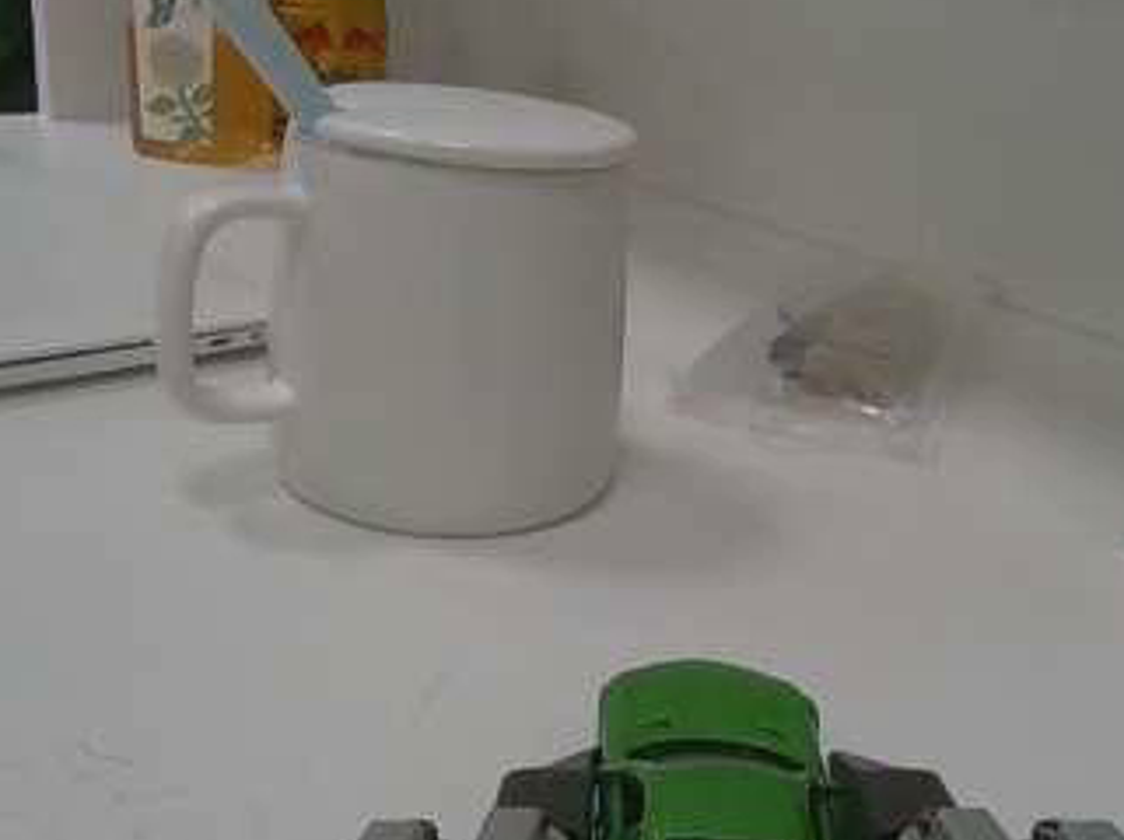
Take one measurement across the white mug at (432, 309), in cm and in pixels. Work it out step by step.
Real size ≈ 10.8 cm
Edge pixels: (158, 296), (620, 318)
Size in pixels = √((620 − 158)² + (318 − 296)²) = 463 px
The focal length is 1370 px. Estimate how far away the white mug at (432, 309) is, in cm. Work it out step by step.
Depth = focal length × real size / size in pixels = 1370 × 10.8 / 463 = 32.0 cm
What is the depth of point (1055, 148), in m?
0.57
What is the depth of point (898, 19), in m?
0.61
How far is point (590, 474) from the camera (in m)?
0.35
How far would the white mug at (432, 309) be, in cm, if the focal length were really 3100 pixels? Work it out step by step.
Depth = focal length × real size / size in pixels = 3100 × 10.8 / 463 = 72.3 cm
